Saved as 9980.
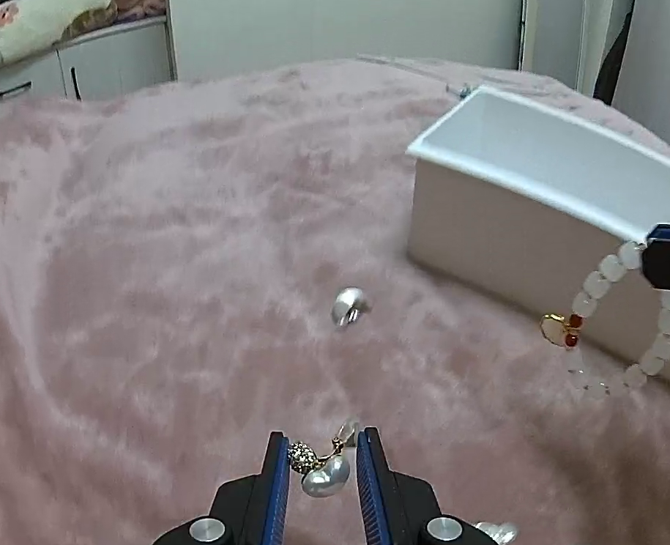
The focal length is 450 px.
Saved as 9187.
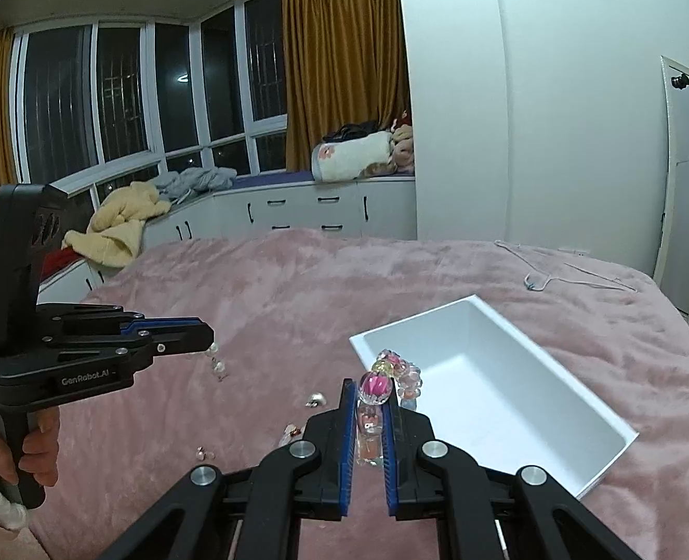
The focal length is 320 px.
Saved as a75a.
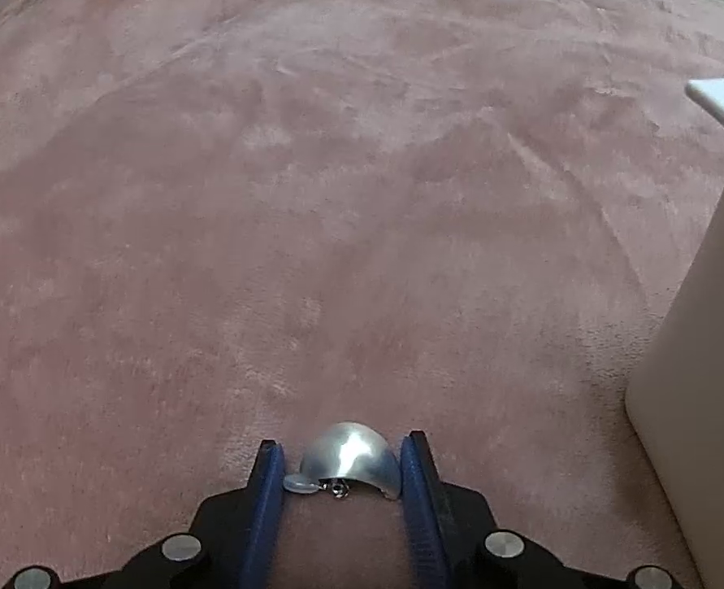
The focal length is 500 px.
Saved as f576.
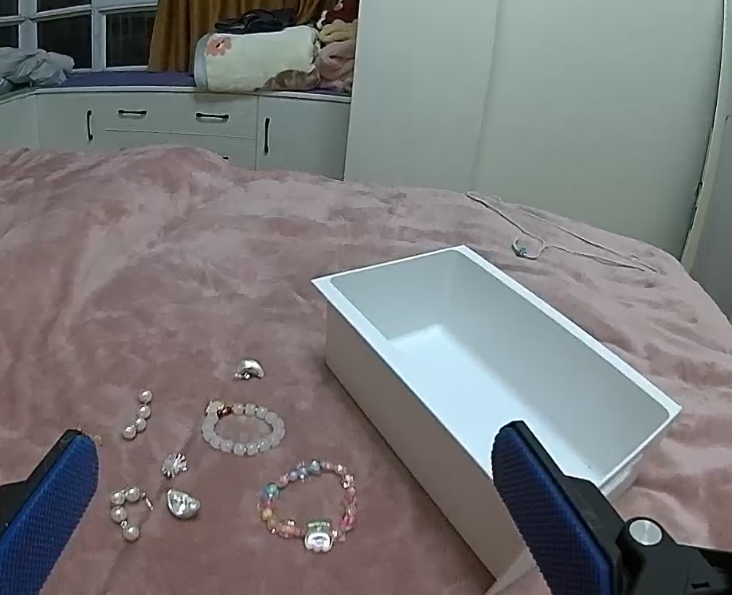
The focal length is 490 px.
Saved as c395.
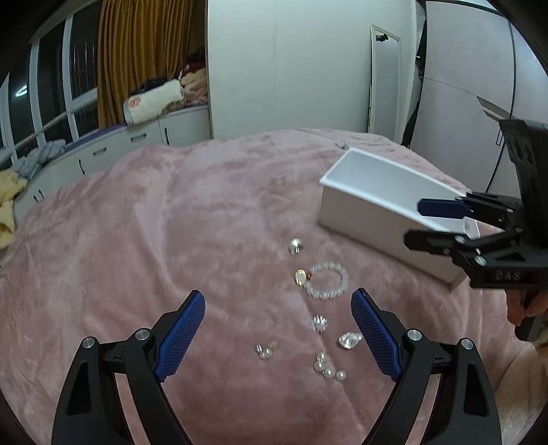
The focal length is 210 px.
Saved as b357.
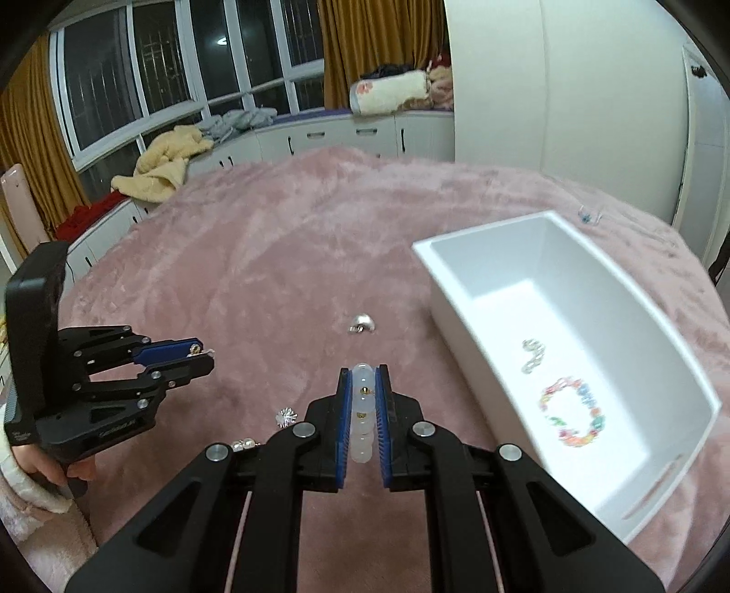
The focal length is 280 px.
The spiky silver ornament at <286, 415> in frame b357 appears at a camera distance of 0.241 metres.
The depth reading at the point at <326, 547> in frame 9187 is 0.229 metres.
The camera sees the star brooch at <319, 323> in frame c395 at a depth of 0.235 metres.
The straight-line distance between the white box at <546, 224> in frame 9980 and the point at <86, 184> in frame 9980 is 0.391 metres.
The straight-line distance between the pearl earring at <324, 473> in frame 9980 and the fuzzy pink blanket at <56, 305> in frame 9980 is 0.231 metres.
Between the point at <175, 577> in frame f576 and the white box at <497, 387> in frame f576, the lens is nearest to the point at <175, 577> in frame f576.
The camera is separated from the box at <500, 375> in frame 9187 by 0.364 metres.
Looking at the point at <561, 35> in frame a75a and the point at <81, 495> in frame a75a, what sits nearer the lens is the point at <81, 495> in frame a75a.
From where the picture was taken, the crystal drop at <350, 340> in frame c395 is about 0.215 metres away.
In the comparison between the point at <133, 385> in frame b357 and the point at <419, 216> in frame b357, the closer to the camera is the point at <133, 385> in frame b357.
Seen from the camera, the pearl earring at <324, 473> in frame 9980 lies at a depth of 0.110 metres.
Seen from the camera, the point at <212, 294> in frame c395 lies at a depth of 0.238 metres.
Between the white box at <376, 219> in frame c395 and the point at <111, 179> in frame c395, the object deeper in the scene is the point at <111, 179> in frame c395.
